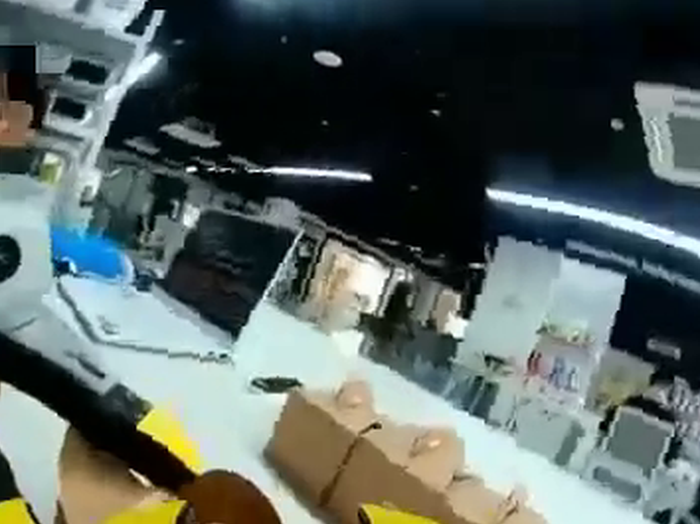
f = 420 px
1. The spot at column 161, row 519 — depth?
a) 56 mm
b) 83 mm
b
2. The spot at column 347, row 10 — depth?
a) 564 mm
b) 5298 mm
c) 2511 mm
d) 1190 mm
c
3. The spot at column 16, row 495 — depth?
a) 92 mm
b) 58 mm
a
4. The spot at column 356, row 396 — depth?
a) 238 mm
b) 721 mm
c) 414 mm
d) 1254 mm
c
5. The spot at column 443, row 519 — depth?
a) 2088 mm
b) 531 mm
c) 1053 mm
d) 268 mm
d
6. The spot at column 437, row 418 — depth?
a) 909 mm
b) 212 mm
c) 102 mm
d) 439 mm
a
